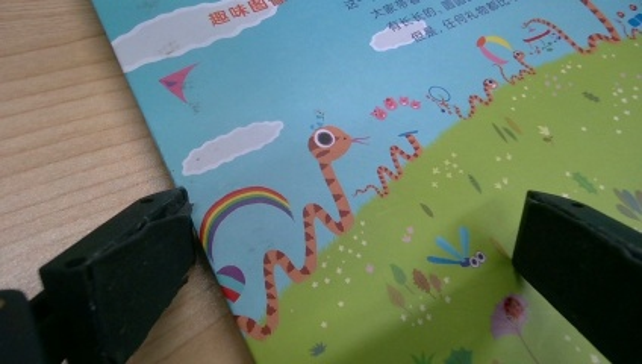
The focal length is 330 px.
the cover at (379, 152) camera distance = 9.6 cm.
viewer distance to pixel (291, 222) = 8.6 cm.
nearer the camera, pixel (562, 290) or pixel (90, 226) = Pixel (562, 290).
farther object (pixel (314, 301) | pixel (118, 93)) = Pixel (118, 93).
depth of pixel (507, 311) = 8.2 cm.
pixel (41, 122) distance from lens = 10.2 cm.
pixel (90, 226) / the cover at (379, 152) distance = 8.5 cm.
